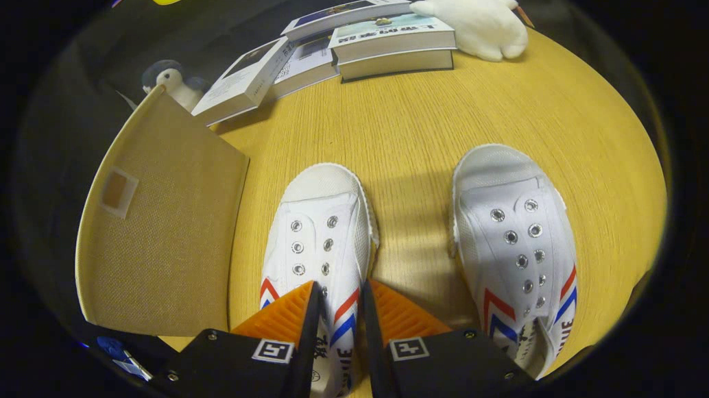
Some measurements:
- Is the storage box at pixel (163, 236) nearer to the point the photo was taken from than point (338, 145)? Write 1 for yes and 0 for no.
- 1
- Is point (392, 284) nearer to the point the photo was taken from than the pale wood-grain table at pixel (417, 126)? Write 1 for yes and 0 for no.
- 1
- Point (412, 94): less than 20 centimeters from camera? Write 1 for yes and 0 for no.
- 0
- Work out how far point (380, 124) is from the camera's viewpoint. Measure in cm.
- 23.8 centimeters.
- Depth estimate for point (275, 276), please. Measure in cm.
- 15.0 centimeters.
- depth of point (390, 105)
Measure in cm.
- 24.5 centimeters.
